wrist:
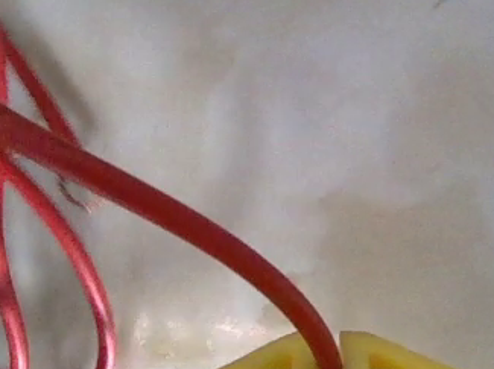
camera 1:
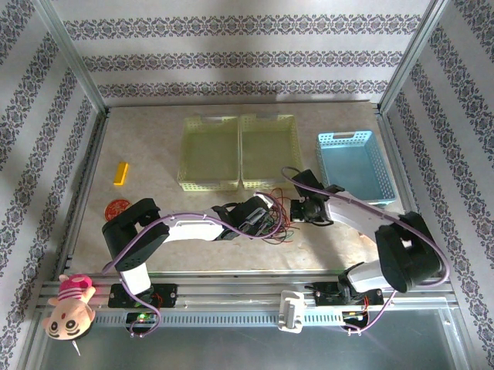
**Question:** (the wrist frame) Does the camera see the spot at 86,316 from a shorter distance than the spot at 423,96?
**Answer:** no

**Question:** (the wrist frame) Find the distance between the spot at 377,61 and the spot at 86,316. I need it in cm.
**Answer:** Close to 8 cm.

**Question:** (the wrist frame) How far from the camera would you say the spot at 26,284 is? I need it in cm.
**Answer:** Estimated at 13 cm.

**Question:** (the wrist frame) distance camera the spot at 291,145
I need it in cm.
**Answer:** Approximately 11 cm.

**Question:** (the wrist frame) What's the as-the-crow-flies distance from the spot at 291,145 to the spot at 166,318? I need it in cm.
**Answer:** Close to 4 cm.

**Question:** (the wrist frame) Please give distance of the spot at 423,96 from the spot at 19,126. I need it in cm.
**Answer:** Roughly 7 cm in a straight line.

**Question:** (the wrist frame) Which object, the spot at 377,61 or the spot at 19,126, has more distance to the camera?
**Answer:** It's the spot at 377,61.

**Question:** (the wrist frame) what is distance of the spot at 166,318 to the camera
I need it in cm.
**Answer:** 12 cm from the camera.

